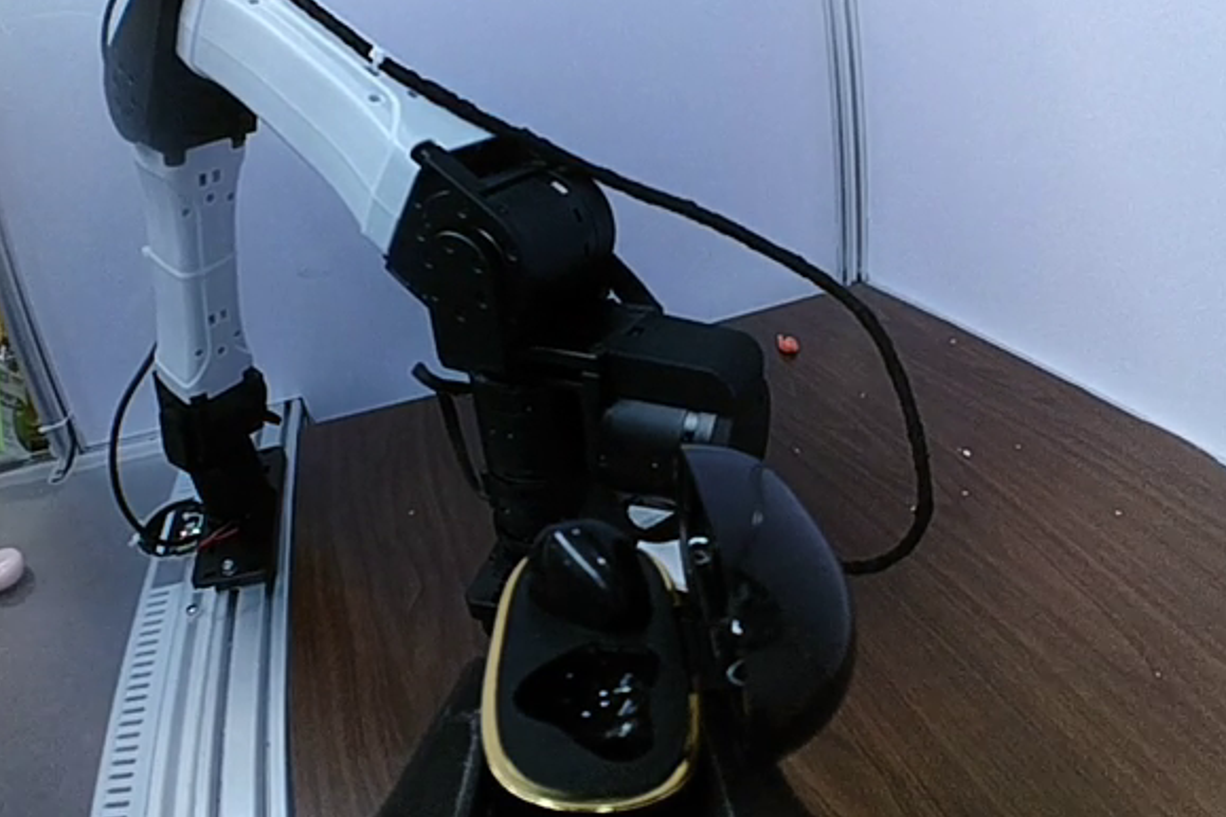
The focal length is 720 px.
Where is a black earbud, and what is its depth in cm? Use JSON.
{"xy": [589, 581], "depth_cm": 8.2}
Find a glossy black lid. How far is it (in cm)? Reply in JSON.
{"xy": [763, 570], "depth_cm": 7.8}
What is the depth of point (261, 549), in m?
0.501
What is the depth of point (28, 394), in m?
0.700
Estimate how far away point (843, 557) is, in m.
0.437
